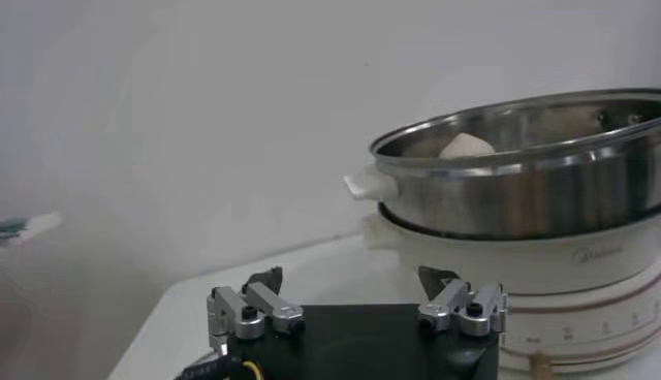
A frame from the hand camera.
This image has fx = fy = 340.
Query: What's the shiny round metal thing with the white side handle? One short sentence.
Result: It's a stainless steel steamer pot.
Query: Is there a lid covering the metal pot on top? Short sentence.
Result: No, the metal pot is open at the top.
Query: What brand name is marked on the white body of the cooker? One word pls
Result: Midea
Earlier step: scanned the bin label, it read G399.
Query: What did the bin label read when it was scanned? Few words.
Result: It read G399
Query: Please compare the steamer @ (515,185) and the spot at pixel (199,28) and say which is nearer to the camera.
Result: The steamer @ (515,185).
Query: Estimate the real-world distance between the spot at pixel (253,90) and the steamer @ (515,185). A rough figure will do.
Result: 0.50 meters.
Query: How far away from the viewer does the spot at pixel (253,90) sit? A rough figure will do.
Result: 0.62 meters.
